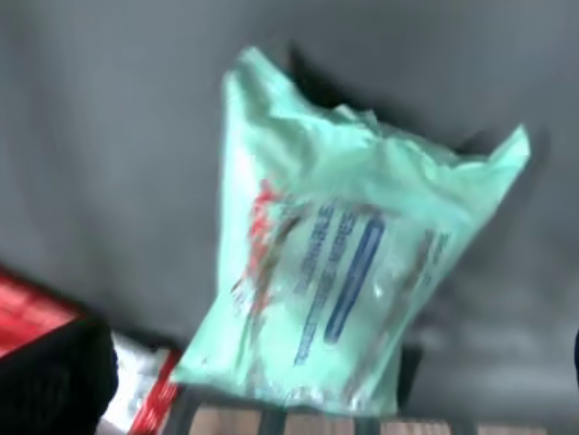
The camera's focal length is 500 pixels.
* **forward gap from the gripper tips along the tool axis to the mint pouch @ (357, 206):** 4 centimetres
